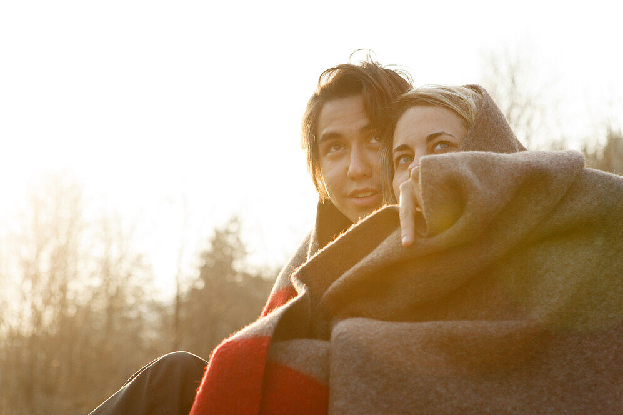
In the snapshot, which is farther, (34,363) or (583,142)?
(34,363)

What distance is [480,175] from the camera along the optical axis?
5.00 feet

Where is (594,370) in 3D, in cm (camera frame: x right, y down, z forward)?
(74, 43, 143)

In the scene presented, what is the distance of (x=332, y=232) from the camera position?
2957 millimetres

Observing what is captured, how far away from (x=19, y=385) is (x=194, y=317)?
6.10m

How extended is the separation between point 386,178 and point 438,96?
499mm

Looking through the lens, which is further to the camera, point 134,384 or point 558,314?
point 134,384

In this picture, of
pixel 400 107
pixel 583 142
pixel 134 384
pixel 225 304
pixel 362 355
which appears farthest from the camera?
pixel 225 304

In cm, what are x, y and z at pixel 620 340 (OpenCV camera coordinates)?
(83, 36, 145)

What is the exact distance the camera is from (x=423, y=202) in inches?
59.9

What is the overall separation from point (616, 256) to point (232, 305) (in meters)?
19.8

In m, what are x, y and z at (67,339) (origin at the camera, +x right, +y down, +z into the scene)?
(-7.34, 3.98, 16.81)

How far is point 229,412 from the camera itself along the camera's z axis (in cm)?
145

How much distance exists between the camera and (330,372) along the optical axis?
145 cm

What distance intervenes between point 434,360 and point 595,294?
51cm

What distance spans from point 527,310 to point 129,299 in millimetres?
19058

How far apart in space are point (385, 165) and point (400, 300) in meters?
1.26

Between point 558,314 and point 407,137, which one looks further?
point 407,137

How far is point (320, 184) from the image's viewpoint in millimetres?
3330

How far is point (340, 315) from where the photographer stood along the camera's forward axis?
1718 mm

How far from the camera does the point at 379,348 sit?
1.42m

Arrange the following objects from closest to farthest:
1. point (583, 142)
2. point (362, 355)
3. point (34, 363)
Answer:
1. point (362, 355)
2. point (583, 142)
3. point (34, 363)

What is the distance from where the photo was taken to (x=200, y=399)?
148 cm
